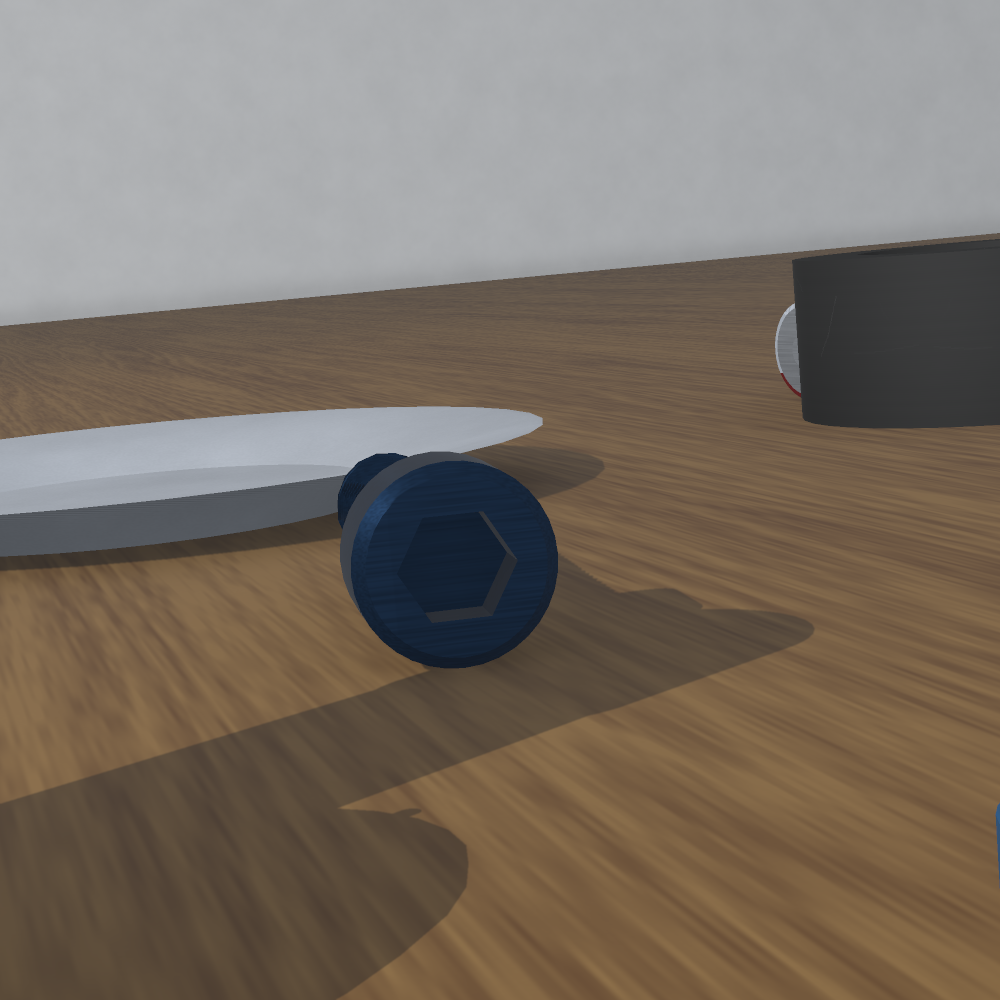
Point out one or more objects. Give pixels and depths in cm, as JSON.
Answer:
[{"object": "bolt", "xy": [445, 556], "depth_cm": 30.6}]

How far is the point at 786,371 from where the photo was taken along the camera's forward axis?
2.250 feet

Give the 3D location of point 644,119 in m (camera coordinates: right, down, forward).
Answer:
(0.213, -0.562, 3.007)

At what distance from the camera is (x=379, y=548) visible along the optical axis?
0.296m

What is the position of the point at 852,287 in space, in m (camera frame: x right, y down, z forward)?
(0.100, -0.060, 0.575)

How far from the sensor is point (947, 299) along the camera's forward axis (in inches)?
21.93

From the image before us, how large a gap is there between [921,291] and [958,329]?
0.015m

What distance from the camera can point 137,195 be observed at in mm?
2803

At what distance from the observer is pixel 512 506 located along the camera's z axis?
29.8 centimetres

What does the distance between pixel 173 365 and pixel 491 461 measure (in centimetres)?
73.5

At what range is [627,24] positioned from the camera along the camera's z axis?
9.794ft

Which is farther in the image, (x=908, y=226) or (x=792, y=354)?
(x=908, y=226)

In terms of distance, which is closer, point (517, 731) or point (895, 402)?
point (517, 731)

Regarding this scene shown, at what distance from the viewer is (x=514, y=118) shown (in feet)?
9.676

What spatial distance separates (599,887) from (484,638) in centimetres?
10.6

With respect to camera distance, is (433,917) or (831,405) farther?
(831,405)

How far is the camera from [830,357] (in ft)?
1.927

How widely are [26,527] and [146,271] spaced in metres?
2.419
